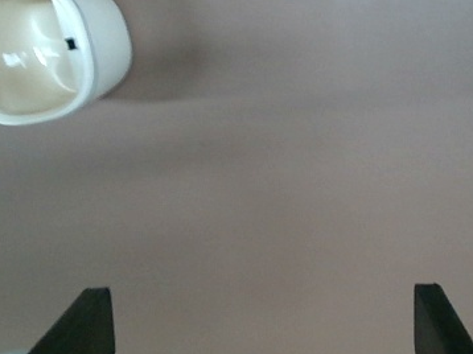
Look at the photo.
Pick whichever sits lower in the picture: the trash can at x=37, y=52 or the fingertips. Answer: the fingertips
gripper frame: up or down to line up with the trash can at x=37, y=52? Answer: up
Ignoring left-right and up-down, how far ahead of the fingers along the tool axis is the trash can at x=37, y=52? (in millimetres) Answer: 346
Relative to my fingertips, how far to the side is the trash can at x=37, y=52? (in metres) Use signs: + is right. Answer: -0.247
